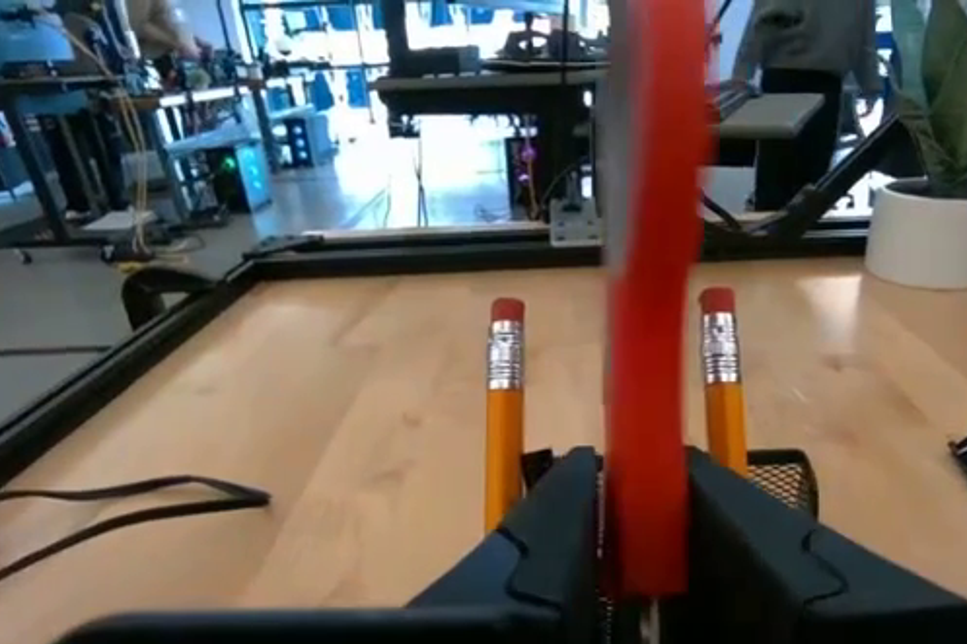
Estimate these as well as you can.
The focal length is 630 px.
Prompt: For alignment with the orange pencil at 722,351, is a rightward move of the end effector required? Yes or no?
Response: Yes.

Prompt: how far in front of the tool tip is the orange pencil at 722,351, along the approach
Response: Looks like 19 mm.

